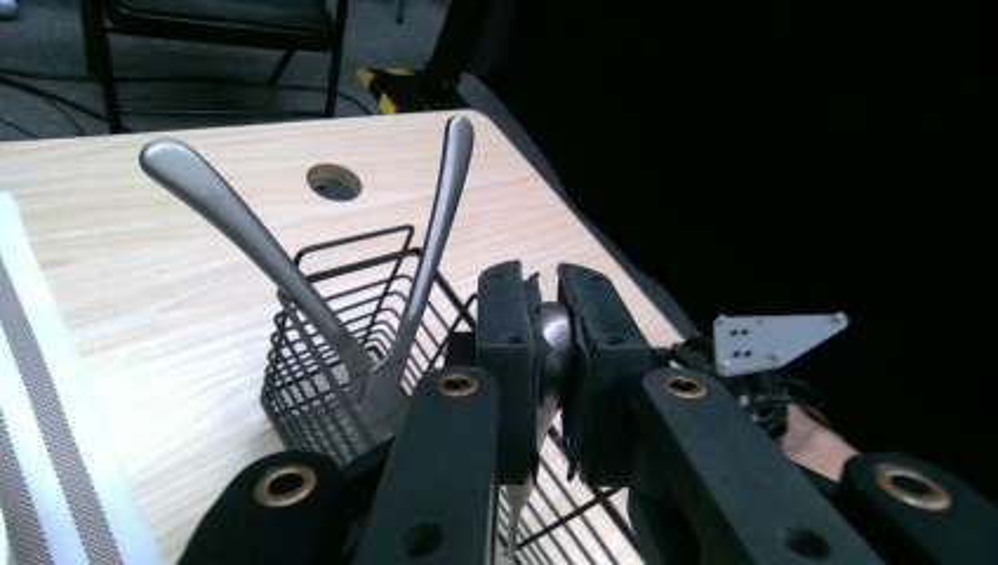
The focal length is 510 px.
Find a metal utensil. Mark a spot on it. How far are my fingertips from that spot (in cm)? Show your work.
Where the fingertips would meet: pixel (542, 316), depth ≈ 11.4 cm
Metal utensil: pixel (170, 161), depth ≈ 18.2 cm
Forward = object depth - fingertip depth = 18.2 - 11.4 = 6.8 cm
Right of the fingertips ≈ -12.7 cm
Down from the fingertips ≈ -5.1 cm
Total distance = √(forward² + right² + down²) = √(6.8² + (-12.7)² + (-5.1)²) = 15.3 cm
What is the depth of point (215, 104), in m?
1.334
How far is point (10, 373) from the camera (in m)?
0.275
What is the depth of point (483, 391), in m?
0.070
